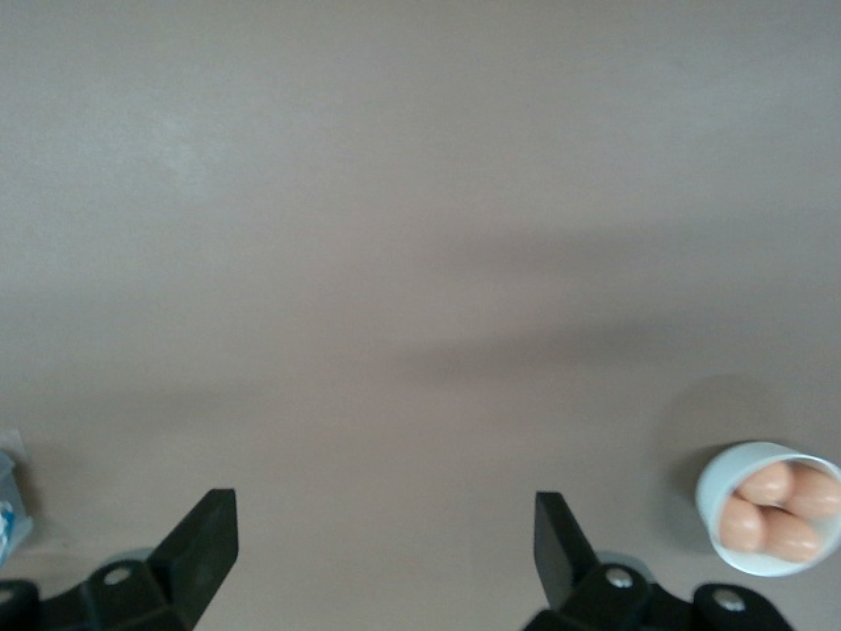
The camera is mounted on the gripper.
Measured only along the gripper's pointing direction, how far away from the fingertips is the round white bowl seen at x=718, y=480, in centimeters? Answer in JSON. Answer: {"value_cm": 25.8}
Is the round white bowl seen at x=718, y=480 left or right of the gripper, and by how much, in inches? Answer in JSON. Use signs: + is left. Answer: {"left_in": -10.5}
